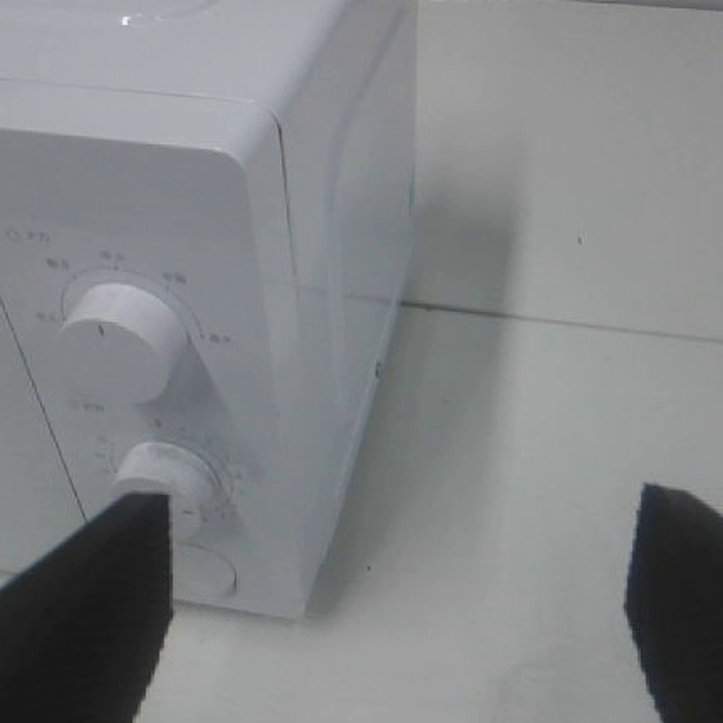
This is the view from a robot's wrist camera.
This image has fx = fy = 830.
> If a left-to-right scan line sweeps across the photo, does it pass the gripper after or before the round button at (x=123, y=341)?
after
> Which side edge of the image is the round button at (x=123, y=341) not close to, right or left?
right
